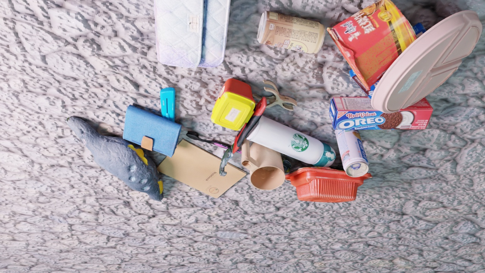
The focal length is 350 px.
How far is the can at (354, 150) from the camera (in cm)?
79.6
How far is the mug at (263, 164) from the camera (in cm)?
84.9
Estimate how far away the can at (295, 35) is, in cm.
64.7
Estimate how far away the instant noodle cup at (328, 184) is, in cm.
88.8
